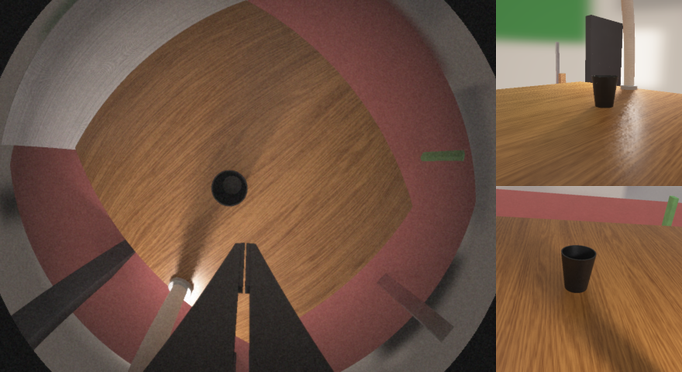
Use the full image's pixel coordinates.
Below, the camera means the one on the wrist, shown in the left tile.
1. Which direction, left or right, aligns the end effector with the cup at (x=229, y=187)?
left
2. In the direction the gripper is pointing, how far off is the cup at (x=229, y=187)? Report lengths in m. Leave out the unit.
0.374
